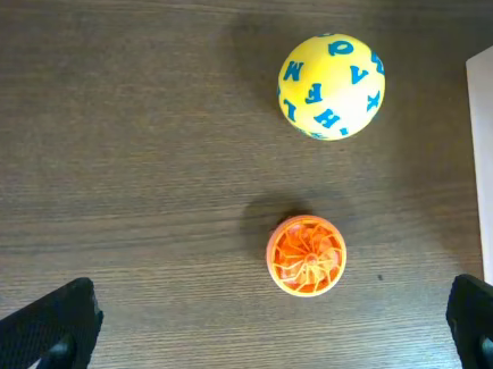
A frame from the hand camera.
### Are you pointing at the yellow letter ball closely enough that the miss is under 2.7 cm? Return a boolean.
false

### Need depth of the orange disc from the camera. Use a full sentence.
The camera sees the orange disc at a depth of 23.3 cm.

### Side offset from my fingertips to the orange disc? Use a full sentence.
Relative to the jaws, the side-to-side position of the orange disc is 1.8 cm right.

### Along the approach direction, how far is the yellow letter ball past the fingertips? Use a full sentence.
Ignoring sideways offset, the yellow letter ball is ahead of the fingertips along the gripper's axis by 13.7 cm.

